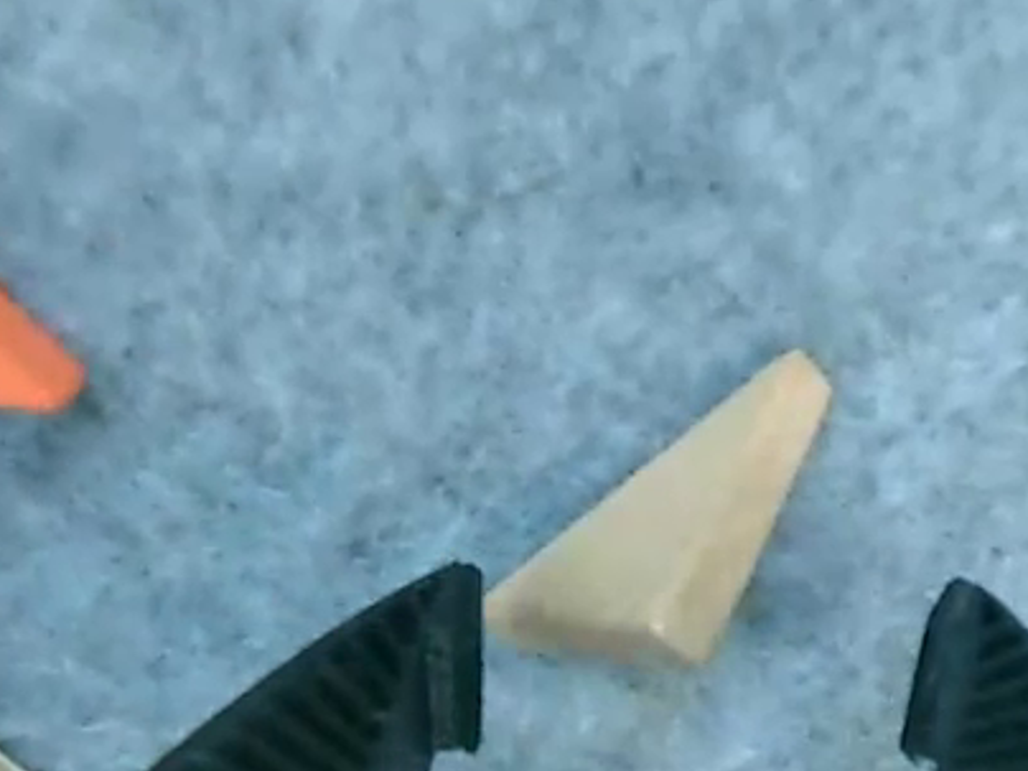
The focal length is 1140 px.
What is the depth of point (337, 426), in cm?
12.7
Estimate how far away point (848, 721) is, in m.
0.140
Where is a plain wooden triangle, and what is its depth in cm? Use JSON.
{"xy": [678, 522], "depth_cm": 11.7}
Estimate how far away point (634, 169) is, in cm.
11.4
